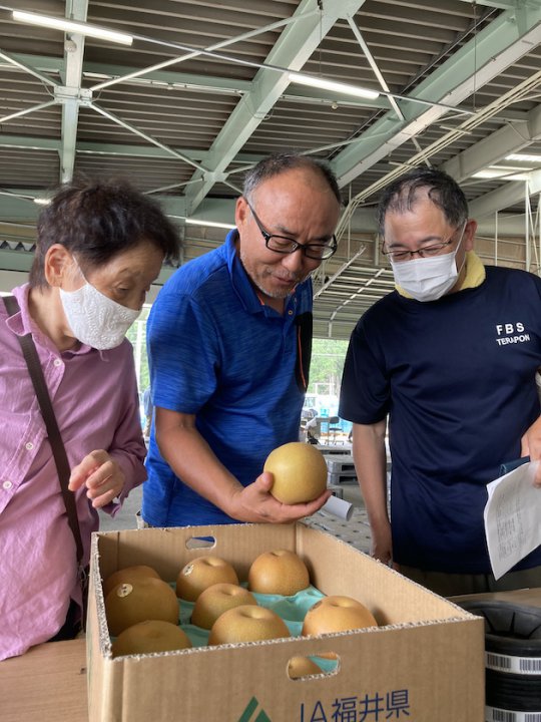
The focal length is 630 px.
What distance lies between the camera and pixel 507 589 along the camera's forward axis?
1.82 meters

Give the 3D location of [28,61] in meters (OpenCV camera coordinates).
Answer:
(-2.26, -2.79, 5.91)

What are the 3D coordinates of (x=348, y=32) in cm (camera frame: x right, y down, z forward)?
(69, -292, 564)

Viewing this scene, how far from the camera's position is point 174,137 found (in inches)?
318

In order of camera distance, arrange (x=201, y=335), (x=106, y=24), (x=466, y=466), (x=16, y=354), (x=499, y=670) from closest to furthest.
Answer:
(x=499, y=670)
(x=16, y=354)
(x=201, y=335)
(x=466, y=466)
(x=106, y=24)

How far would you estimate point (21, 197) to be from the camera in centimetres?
921

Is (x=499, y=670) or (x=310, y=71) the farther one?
(x=310, y=71)

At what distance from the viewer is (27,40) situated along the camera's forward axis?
5.83 m

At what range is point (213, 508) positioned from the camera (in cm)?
156

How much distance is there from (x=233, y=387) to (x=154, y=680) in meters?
0.96

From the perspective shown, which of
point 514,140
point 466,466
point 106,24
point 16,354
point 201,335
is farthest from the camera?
point 514,140

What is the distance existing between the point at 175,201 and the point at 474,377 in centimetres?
882

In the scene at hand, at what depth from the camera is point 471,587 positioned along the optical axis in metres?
1.81

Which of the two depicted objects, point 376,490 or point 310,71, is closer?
point 376,490

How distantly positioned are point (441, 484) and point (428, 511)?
0.09 m

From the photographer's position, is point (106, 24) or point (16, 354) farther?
point (106, 24)

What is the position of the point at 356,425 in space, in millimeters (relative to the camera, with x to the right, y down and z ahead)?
(276, 208, 2039)

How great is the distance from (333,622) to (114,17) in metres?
5.76

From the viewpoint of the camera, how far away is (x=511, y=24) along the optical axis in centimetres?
511

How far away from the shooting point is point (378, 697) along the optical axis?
708 millimetres

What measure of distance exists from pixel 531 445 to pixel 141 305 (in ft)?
3.46

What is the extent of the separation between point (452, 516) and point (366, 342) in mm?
573

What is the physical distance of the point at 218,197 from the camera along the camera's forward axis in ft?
34.2
